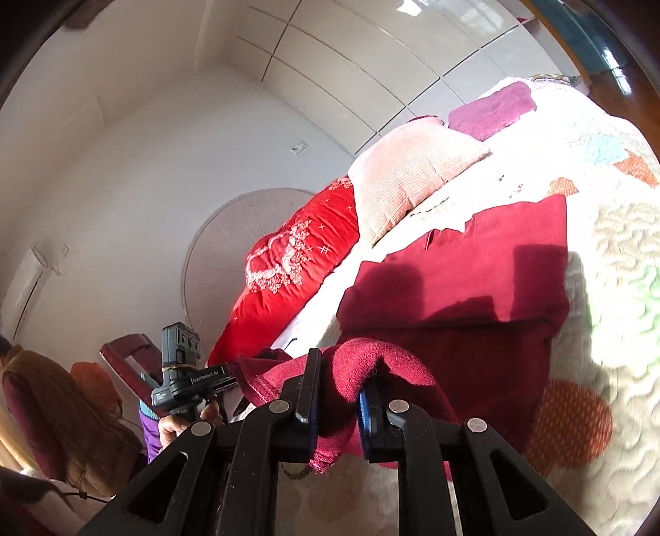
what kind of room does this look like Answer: It looks like a bedroom, with a quilted bed taking up much of the view.
Find which of the spot at (288, 278) and the spot at (511, 257) lies farther from the camera. Tell me briefly. Answer: Farther: the spot at (288, 278)
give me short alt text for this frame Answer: Wrist-camera view of black gripper jaws at a piece of dark red fabric, with pillows and another gripper nearby.
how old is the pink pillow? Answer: Can't tell its age from a photo.
camera to the garment at pixel (474, 280) distance pls
Answer in inches. Tell me briefly. Answer: About 10 in.
